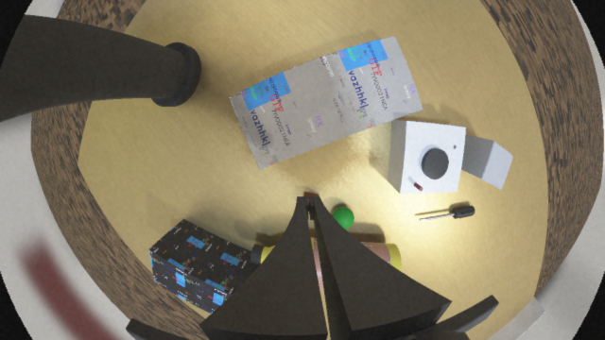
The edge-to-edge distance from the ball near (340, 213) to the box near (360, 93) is 79 mm.
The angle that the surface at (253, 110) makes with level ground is 0 deg.
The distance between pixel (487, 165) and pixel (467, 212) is 104 mm.
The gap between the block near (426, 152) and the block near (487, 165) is 15 mm.
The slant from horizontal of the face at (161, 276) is 0 deg.
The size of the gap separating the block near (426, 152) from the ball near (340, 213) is 56 mm.
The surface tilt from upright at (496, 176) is 90 deg.
